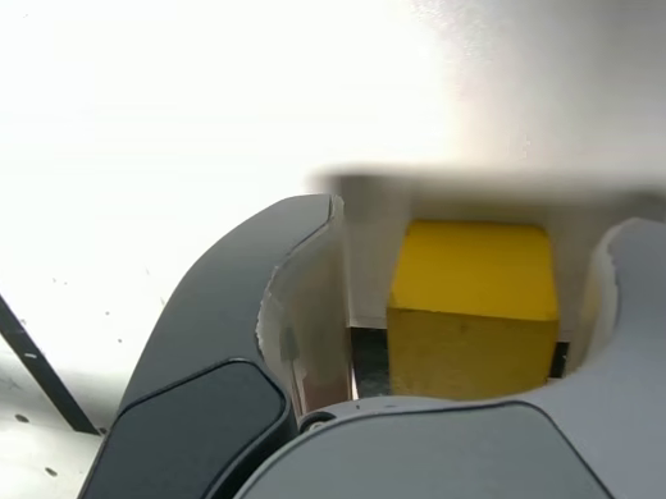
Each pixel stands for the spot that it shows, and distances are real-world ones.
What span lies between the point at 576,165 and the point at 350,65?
65 millimetres

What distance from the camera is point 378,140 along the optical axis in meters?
0.141

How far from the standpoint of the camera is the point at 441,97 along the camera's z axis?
12.9 cm

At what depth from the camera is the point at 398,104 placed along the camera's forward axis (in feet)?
0.436

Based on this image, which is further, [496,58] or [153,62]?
[153,62]

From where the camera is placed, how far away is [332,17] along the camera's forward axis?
0.407 ft

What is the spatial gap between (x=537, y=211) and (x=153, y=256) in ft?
0.455

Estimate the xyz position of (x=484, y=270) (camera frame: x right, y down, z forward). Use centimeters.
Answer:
(4.0, 0.6, 13.1)

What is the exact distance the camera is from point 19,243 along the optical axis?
21.2cm

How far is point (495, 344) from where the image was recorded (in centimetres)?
12.3

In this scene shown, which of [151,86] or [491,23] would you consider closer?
[491,23]

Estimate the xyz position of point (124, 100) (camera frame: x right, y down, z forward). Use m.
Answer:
(-0.065, -0.046, 0.155)

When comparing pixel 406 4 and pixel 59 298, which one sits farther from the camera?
pixel 59 298

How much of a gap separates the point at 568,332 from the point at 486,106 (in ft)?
0.269

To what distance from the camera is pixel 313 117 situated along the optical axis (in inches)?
5.58

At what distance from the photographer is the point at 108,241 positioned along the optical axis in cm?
19.6

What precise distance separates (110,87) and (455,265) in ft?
0.383

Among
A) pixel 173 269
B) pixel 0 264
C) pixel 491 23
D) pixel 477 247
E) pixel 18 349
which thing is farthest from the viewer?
pixel 18 349

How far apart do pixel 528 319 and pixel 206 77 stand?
10.8 centimetres

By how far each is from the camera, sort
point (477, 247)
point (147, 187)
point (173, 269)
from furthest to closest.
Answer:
point (173, 269)
point (147, 187)
point (477, 247)

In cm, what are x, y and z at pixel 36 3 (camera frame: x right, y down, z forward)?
(-8.6, -7.1, 14.3)

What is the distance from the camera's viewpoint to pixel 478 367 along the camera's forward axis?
128mm

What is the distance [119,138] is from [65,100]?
0.80 inches
